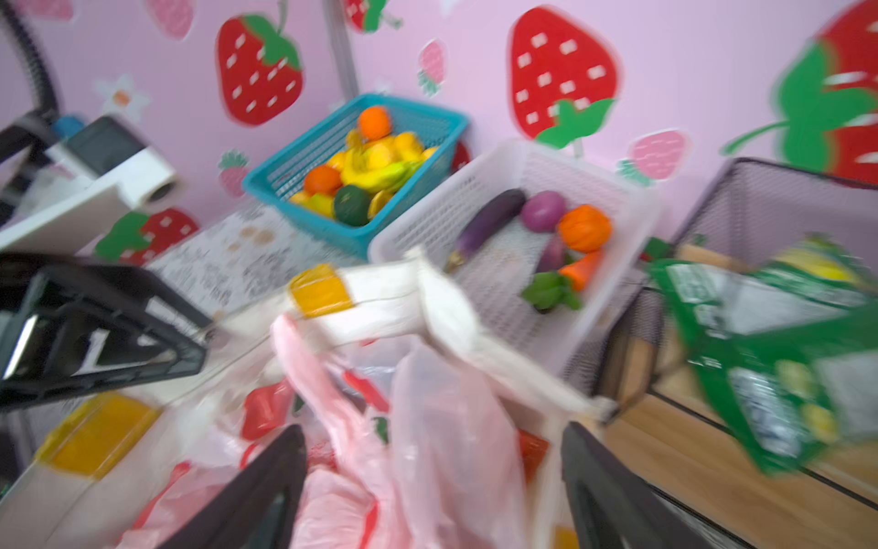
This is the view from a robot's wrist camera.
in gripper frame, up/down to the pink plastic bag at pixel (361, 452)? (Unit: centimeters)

down by 9.9 centimeters

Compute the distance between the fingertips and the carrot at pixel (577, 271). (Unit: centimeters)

36.7 centimeters

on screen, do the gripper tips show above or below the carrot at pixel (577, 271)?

below

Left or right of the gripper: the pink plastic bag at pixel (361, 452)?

left

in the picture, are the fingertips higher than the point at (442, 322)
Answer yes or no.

no

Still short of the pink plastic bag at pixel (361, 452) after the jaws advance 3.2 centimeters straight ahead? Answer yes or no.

yes

